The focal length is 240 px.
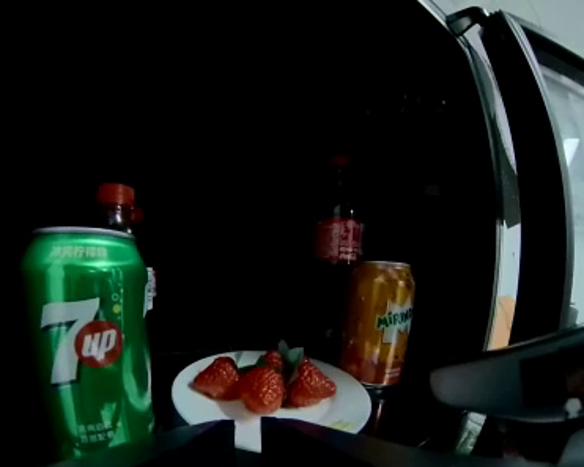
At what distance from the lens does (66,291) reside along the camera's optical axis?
59 millimetres

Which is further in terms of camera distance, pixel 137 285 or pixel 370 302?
pixel 370 302

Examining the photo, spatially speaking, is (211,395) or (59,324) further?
(211,395)

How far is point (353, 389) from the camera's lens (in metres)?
0.155

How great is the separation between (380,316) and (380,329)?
11mm

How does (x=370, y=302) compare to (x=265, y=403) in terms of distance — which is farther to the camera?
(x=370, y=302)

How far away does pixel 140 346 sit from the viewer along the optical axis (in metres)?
0.081

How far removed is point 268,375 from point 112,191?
161 millimetres

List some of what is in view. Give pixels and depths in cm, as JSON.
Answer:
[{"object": "green can", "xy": [88, 340], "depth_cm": 6.0}]

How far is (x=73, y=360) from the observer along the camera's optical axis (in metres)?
0.054

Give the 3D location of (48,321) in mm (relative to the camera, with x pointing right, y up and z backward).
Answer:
(-85, -26, -52)

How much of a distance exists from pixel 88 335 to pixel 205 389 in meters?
0.097

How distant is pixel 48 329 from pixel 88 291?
0.021m

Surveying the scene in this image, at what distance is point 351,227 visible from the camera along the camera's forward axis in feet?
0.829

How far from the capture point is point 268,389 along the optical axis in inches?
4.72

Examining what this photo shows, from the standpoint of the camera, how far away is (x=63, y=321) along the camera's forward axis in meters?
0.055

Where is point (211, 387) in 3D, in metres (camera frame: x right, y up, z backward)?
(-0.050, -0.100, -0.127)

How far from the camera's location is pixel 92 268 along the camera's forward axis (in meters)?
0.068
